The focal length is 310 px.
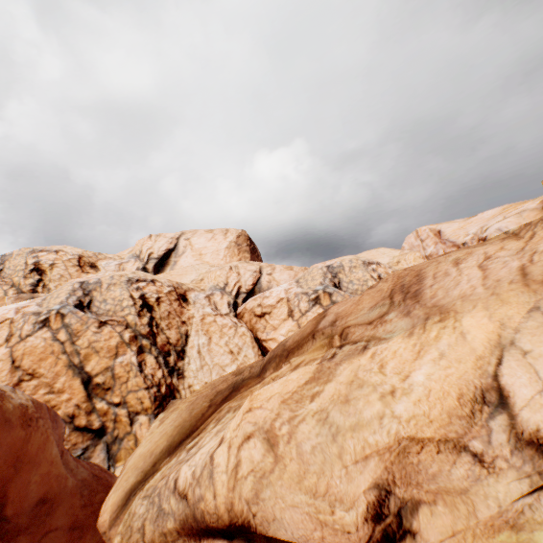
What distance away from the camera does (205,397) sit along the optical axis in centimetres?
954

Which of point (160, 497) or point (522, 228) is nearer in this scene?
point (160, 497)

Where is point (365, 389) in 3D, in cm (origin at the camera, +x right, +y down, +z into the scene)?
(144, 182, 471)

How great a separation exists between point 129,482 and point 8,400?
15.5 feet

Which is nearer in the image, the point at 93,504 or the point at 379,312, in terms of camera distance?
the point at 379,312

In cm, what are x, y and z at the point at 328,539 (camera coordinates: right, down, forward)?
(77, 364, 413)

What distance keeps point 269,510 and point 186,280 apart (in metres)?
41.4

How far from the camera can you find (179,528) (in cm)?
599

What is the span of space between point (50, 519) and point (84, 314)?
22.3 m

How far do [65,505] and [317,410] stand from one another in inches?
381

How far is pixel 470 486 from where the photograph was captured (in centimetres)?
418

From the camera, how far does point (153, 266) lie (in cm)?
7422

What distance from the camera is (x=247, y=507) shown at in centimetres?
433

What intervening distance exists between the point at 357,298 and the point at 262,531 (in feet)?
21.3

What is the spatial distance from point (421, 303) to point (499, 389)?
8.93ft

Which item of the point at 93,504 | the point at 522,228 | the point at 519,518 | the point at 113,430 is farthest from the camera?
the point at 113,430

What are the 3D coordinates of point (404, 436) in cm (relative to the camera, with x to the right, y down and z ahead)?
(191, 237, 438)

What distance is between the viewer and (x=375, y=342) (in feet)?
19.9

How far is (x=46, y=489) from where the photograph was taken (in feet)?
28.9

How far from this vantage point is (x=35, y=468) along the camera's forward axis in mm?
8682

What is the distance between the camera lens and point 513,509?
4029 mm

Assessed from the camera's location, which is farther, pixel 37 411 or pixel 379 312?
pixel 37 411

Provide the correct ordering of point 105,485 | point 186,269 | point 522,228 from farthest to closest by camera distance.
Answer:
1. point 186,269
2. point 105,485
3. point 522,228
